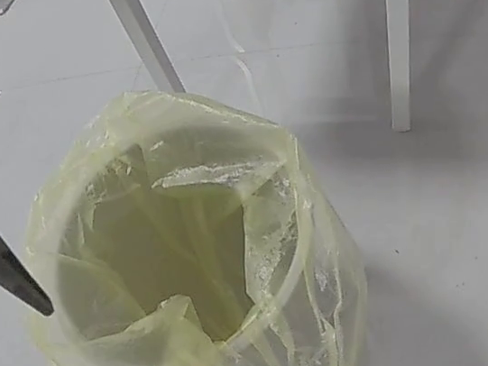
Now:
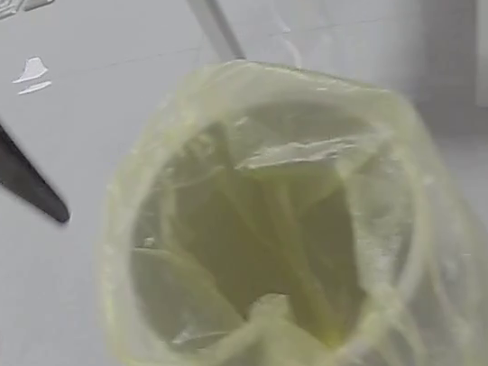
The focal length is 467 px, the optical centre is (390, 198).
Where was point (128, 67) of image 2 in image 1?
[73, 81]
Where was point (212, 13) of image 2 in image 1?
[147, 38]
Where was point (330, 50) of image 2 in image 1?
[262, 73]
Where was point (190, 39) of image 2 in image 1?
[133, 57]
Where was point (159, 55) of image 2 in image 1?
[103, 71]
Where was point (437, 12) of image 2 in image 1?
[363, 39]
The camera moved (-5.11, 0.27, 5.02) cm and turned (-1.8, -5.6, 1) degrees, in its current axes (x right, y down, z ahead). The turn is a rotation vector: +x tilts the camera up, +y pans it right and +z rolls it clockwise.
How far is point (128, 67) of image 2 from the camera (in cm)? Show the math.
Same point in image 1: (73, 81)
Lens distortion: too large to triangulate
Depth by eye ≈ 79.2 cm
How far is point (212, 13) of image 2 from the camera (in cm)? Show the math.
Same point in image 1: (147, 38)
Lens distortion: too large to triangulate
Depth by eye ≈ 52.5 cm
